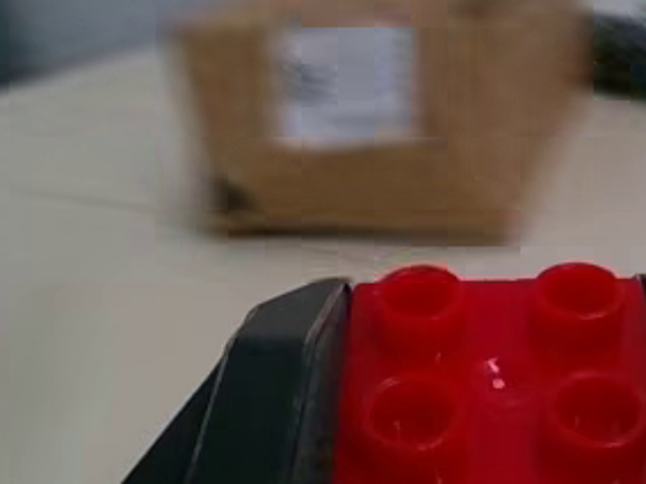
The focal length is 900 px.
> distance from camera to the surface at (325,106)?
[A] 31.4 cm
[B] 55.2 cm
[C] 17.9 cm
A
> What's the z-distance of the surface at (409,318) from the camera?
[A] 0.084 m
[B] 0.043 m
A
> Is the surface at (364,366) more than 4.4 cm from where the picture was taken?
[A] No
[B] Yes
B
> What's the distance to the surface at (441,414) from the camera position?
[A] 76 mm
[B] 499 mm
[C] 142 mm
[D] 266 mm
A
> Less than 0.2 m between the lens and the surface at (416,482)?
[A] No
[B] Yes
B
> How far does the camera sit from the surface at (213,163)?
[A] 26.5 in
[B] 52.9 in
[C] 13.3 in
C
